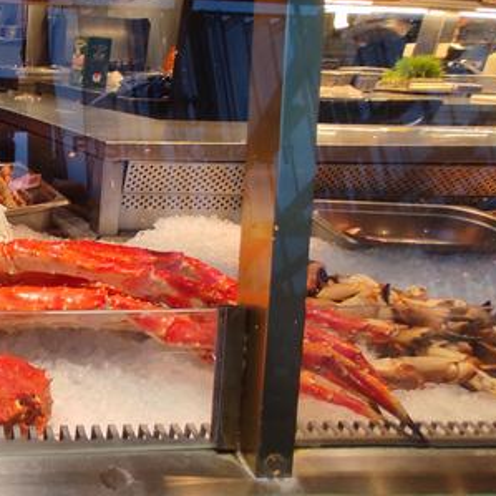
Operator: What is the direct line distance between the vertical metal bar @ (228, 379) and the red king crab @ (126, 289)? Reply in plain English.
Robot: The Euclidean distance from the vertical metal bar @ (228, 379) to the red king crab @ (126, 289) measures 289 mm.
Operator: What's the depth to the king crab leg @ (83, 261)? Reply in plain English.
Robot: The king crab leg @ (83, 261) lies at roughly 1102 mm from the camera.
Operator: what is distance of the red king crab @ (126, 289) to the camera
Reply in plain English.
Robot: The red king crab @ (126, 289) appears at a camera distance of 1100 mm.
